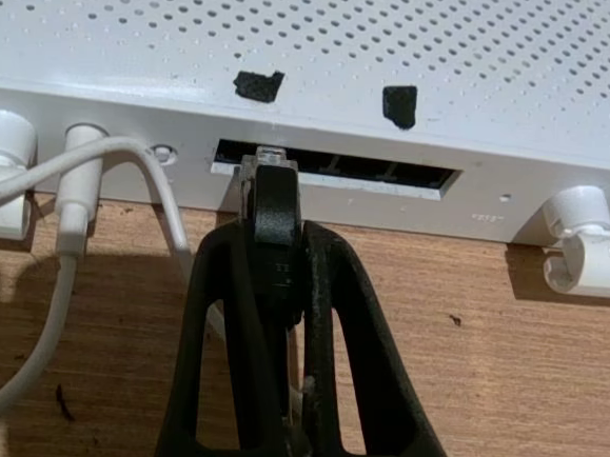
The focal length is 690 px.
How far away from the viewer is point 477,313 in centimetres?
17.8

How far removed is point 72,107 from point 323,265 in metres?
0.06

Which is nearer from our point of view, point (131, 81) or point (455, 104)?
point (131, 81)

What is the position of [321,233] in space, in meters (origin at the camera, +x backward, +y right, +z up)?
(-0.132, 0.003, -0.001)

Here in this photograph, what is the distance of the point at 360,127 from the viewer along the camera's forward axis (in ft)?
0.51

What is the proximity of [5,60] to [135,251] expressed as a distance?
5.2 cm

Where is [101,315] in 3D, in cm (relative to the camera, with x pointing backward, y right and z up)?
(-15.1, -4.6, -2.0)

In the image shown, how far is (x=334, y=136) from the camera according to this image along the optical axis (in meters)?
0.15

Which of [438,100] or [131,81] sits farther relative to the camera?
[438,100]

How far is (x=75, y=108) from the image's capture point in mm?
141

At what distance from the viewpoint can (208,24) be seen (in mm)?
157

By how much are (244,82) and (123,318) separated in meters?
0.06

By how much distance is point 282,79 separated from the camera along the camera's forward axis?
15.4cm

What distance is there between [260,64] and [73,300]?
2.66 inches

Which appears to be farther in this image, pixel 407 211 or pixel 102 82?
pixel 407 211

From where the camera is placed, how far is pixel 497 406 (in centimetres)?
16.3

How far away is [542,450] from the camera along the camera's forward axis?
0.16 metres
